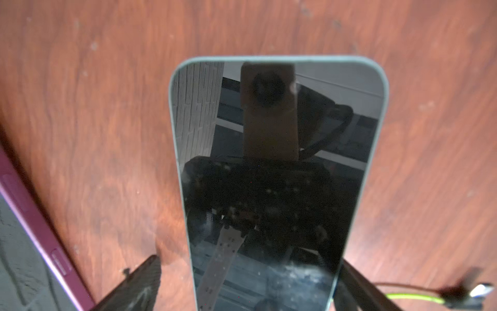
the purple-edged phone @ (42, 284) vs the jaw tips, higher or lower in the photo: lower
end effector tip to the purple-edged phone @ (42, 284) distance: 12.9 cm
